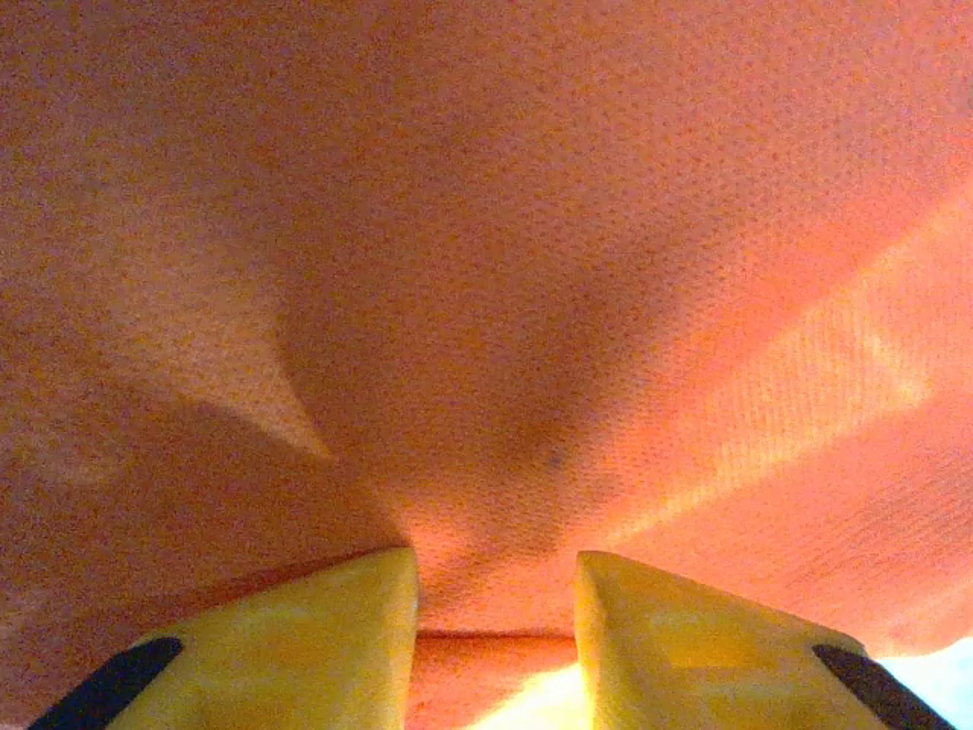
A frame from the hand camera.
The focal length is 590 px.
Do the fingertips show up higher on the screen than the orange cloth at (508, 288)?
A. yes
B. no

B.

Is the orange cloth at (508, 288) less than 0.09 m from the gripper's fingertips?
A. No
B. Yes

B.

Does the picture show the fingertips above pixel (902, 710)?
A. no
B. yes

B.

